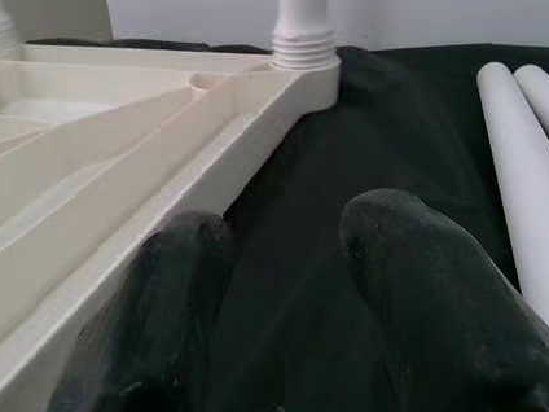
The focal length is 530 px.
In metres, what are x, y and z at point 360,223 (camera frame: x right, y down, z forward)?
(0.015, 0.003, 0.093)

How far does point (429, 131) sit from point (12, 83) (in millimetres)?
317

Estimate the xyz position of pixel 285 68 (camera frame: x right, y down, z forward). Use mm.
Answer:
(7, -88, 328)

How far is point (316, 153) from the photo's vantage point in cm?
29.5

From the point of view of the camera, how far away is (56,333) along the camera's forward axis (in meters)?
0.145

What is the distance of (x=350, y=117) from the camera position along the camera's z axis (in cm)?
33.7

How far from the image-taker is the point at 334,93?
34.8cm

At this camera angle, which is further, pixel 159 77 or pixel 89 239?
pixel 159 77

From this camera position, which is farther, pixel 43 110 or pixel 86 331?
pixel 43 110

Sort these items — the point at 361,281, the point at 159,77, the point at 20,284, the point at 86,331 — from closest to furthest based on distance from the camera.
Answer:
the point at 86,331 → the point at 361,281 → the point at 20,284 → the point at 159,77

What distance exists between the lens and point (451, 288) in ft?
0.218

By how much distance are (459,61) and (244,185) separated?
24.7 cm

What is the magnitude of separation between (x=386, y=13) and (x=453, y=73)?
9.8 centimetres

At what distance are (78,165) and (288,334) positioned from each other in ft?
0.572

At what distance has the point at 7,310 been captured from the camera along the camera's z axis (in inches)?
6.56

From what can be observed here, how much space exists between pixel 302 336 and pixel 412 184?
119 millimetres

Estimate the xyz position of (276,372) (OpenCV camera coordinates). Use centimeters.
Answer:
(0.0, 5.0, 16.1)

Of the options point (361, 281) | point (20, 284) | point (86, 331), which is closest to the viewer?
point (86, 331)

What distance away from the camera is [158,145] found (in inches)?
9.91

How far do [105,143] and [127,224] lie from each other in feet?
0.302

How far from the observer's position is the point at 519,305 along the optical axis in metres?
0.067

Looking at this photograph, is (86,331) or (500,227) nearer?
(86,331)

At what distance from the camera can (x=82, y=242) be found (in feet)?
0.651
